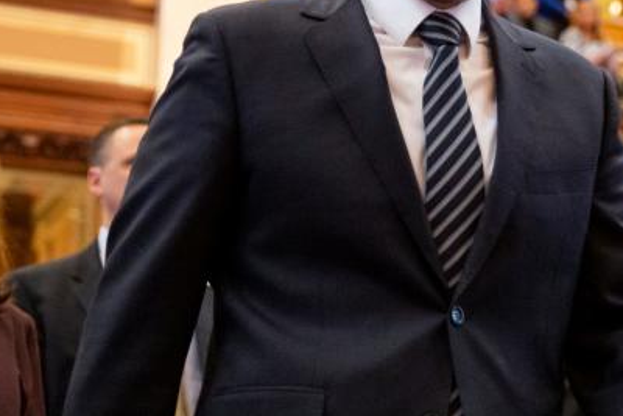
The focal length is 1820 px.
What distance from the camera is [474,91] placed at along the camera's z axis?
2.25m

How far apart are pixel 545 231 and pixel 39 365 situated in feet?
4.33

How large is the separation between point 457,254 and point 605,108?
0.39 metres

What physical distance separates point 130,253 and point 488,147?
0.45 m

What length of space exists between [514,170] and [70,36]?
754cm

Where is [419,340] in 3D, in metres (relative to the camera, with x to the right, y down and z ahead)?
(0.12, 0.15, 2.03)

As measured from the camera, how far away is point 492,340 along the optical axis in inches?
81.5

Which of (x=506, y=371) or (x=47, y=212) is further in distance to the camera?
(x=47, y=212)

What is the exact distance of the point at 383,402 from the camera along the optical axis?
1.99 metres

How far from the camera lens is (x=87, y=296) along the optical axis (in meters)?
3.72

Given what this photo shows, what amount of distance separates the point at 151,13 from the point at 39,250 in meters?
1.40

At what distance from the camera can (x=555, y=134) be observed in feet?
7.34

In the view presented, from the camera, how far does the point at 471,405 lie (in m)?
2.01

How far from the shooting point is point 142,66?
31.5 ft

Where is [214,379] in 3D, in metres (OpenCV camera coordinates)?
(-0.11, 0.20, 2.09)

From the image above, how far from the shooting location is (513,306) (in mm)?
2112

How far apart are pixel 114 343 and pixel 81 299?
1668 millimetres

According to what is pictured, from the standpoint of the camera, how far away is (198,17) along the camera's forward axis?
228 centimetres

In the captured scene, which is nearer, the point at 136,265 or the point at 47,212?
the point at 136,265

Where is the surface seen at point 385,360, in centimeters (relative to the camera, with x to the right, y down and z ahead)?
(8, 17, 201)

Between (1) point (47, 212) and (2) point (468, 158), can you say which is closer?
(2) point (468, 158)
